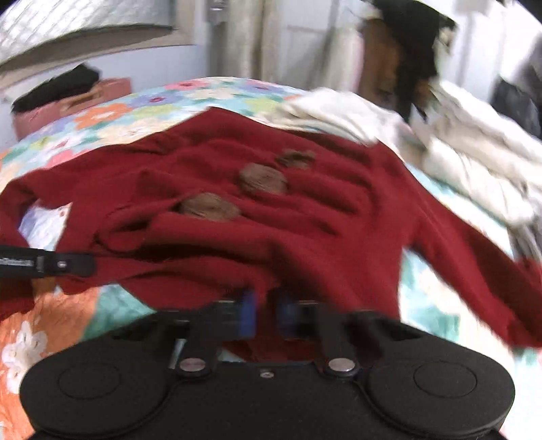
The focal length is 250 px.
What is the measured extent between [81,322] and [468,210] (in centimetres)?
52.7

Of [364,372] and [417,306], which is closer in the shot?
[364,372]

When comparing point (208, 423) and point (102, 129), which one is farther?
point (102, 129)

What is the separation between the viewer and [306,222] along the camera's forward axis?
21.6cm

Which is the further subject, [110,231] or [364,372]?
[110,231]

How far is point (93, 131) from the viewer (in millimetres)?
398

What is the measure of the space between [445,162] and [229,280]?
0.43 m

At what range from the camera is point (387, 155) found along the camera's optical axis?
340 mm

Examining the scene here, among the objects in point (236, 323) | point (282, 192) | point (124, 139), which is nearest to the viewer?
point (236, 323)

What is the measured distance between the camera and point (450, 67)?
0.82m

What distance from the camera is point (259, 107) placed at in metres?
0.56

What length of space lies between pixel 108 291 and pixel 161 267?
0.05m

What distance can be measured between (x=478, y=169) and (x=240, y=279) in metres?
0.47

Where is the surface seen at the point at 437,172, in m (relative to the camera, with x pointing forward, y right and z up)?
(0.372, 0.310, 0.114)

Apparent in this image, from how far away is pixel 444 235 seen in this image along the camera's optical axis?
23.7 cm

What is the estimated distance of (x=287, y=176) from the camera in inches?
10.37

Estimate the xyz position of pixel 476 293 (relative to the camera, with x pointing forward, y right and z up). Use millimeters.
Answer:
(187, 215, -60)

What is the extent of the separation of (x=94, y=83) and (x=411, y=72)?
46.58 inches

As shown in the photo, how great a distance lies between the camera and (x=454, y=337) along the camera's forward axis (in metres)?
0.16

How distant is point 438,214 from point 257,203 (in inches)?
9.20

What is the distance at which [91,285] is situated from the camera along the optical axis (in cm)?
16.0

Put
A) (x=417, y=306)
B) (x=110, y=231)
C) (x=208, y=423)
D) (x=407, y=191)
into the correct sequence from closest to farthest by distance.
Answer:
(x=208, y=423) < (x=110, y=231) < (x=417, y=306) < (x=407, y=191)

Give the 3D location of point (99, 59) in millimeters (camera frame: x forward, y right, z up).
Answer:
(691, -706, 741)
